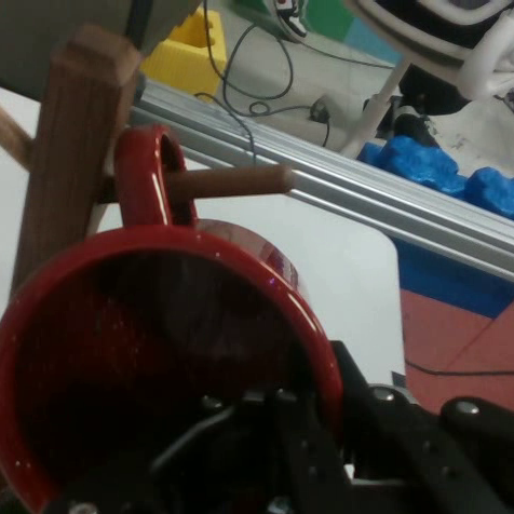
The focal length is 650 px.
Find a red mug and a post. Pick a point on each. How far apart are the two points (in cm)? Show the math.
Red mug: pixel (141, 356), depth: about 20.9 cm
Post: pixel (71, 161), depth: about 19.5 cm
Gap across the image: about 6.4 cm
Depth gap = 20.9 - 19.5 = 1.4 cm
Straight-line distance = sqrt(gap across the image^2 + depth gap^2) = sqrt(6.4^2 + 1.4^2) = 6.6 cm
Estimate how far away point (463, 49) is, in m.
1.277
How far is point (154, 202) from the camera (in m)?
0.165
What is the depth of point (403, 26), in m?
1.316
